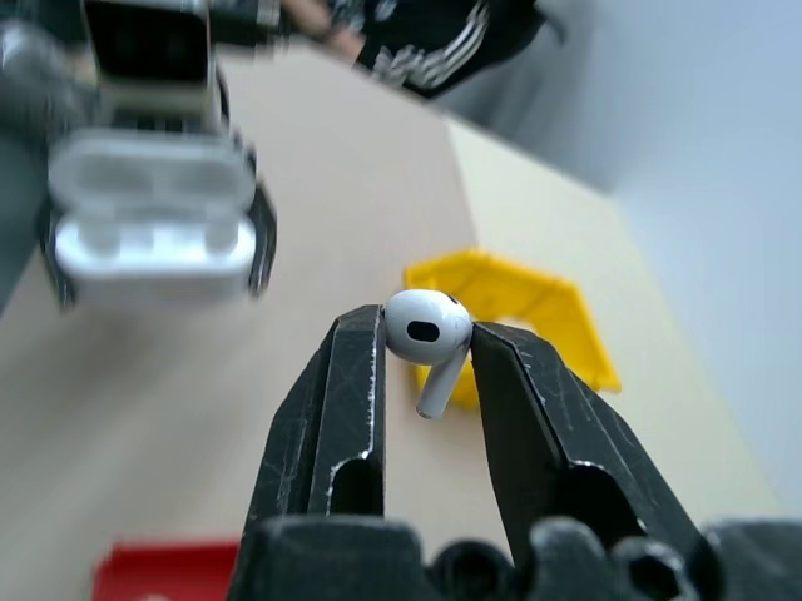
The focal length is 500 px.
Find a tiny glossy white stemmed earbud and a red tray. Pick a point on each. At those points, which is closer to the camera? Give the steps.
Tiny glossy white stemmed earbud: at (430, 328), depth ≈ 9.9 cm
Red tray: at (138, 572), depth ≈ 22.8 cm
Depths: 9.9 < 22.8
Closer: tiny glossy white stemmed earbud
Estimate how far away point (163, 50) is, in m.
0.183
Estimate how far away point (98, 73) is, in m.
0.183
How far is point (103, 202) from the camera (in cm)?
13.6
